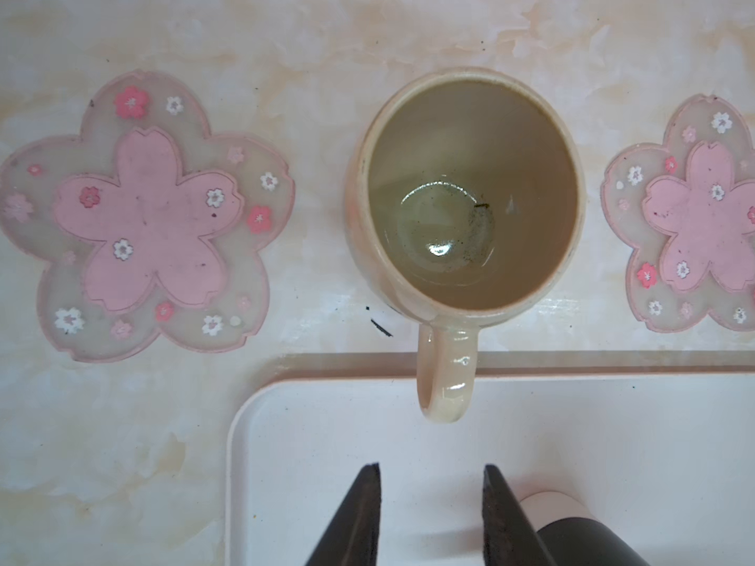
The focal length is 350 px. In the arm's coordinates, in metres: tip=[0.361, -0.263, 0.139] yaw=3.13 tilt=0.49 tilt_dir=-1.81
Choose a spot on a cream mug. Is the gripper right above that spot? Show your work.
Cream mug: pixel (470, 195)
Where the gripper would land: (402, 370)
Gap right in the image ~ 0.041 m
Gap up in the image ~ 0.101 m
Image right, in the arm's axes = (cos(yaw), sin(yaw)) = (cos(3.13), sin(3.13)) = (-1.000, 0.012)
Image up, in the arm's axes = (-sin(yaw), cos(yaw)) = (-0.012, -1.000)
Move = gap right * image right + gap up * image up = 0.041 * (-1.000, 0.012) + 0.101 * (-0.012, -1.000) = (-0.042, -0.101) m
Goal = tip + move = (0.361, -0.263) + (-0.042, -0.101) = (0.319, -0.364) m
Length of the move = sqrt((-0.042)**2 + (-0.101)**2) = 0.109 m
Lined up (within 0.02 m)? 0.109 >= 0.02, so no
